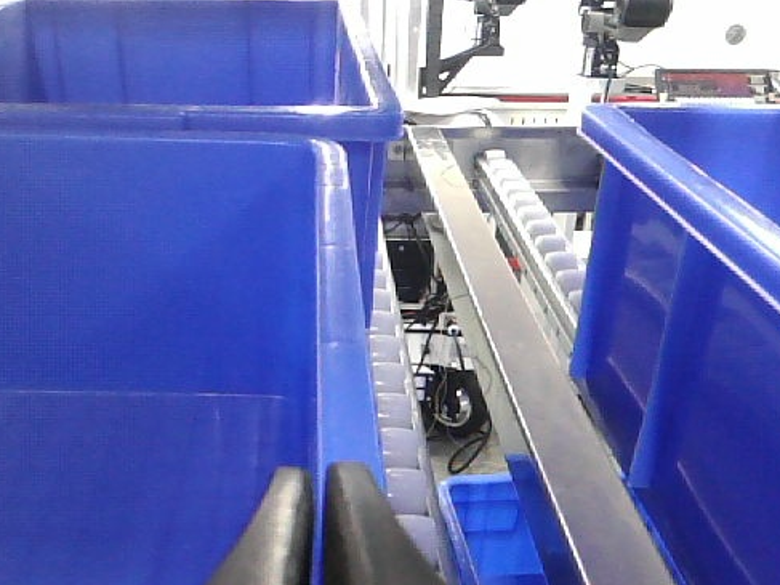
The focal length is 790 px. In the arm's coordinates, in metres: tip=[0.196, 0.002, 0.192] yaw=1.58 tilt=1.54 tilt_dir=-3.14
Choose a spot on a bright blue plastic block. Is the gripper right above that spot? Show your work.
Bright blue plastic block: pixel (715, 346)
Spot straight below the gripper: below the picture
Error right in the picture ≈ 0.167 m
Error up in the picture ≈ 0.194 m
Picture right, in the arm's axes = (cos(yaw), sin(yaw)) = (cos(1.58), sin(1.58)) = (-0.009, 1.000)
Picture up, in the arm's axes = (-sin(yaw), cos(yaw)) = (-1.000, -0.009)
Move = error right × picture right + error up × picture up = 0.167 × (-0.009, 1.000) + 0.194 × (-1.000, -0.009) = (-0.196, 0.165) m
Goal = tip + move = (0.196, 0.002) + (-0.196, 0.165) = (0.000, 0.167) m
Distance to move = √((-0.196)² + 0.165²) = 0.256 m
Lined up (within 0.02 m)? 0.256 ≥ 0.02, so no
